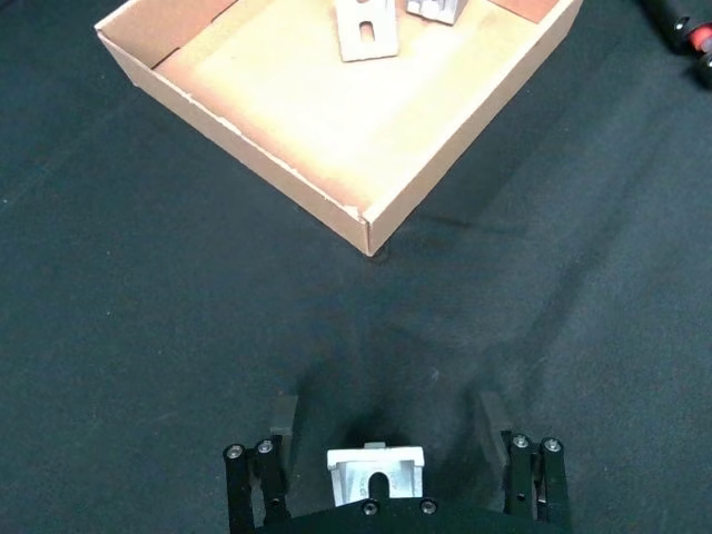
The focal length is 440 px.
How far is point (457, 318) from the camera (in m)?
0.217
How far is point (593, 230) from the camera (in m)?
0.231
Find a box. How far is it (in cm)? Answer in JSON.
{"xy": [354, 139], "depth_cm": 25.7}
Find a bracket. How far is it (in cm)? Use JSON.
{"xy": [357, 16], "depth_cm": 28.1}
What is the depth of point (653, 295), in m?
0.217
